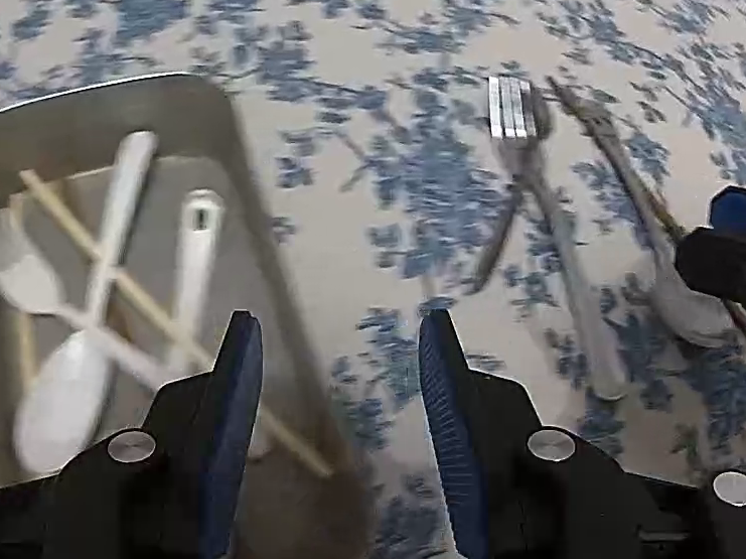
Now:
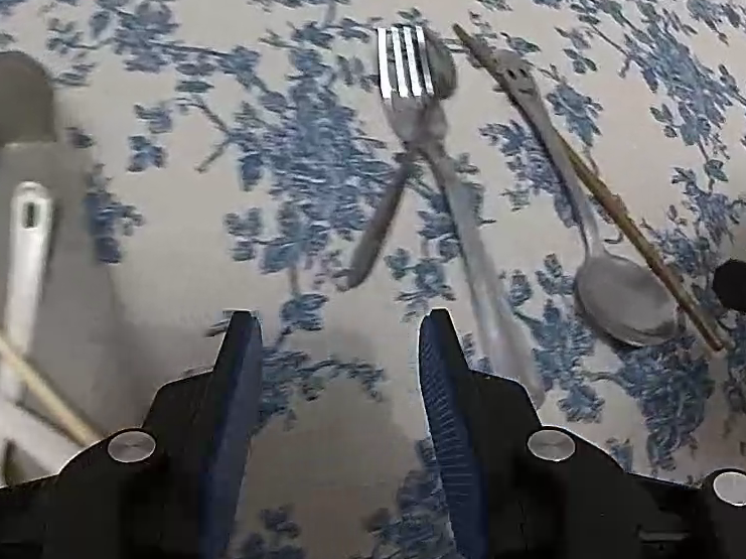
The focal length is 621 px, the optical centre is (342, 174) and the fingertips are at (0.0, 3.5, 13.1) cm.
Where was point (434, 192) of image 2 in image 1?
[539, 218]
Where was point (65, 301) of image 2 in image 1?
[230, 295]
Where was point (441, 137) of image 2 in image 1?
[541, 172]
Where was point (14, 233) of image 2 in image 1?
[184, 234]
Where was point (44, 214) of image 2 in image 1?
[214, 218]
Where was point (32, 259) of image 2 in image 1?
[202, 258]
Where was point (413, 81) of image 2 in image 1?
[518, 124]
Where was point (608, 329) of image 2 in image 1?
[679, 333]
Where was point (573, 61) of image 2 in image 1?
[645, 112]
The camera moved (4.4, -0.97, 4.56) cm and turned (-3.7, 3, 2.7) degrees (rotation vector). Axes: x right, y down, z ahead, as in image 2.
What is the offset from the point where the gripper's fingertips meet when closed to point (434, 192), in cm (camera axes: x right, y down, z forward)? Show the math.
In image 1: (539, 218)
Lens distortion: too large to triangulate
Depth: about 26.2 cm
Right of the camera = (x - centre x) * depth / focal length = (434 - 342) * 26.2 / 621 = 3.9 cm
Down from the camera = (y - centre y) * depth / focal length = (192 - 174) * 26.2 / 621 = 0.8 cm
Offset = (right, down, depth) - fingertips = (3.9, 0.8, 26.2) - (0.0, 3.5, 13.1) = (3.9, -2.7, 13.1) cm
Between the fingers? no
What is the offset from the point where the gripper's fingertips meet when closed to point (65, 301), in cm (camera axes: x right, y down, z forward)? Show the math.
In image 1: (230, 295)
Lens distortion: too large to triangulate
Depth: about 21.3 cm
Right of the camera: about -10.4 cm
Down from the camera: about 4.8 cm
Offset = (right, down, depth) - fingertips = (-10.4, 4.8, 21.3) - (0.0, 3.5, 13.1) = (-10.4, 1.3, 8.2) cm
Between the fingers? no
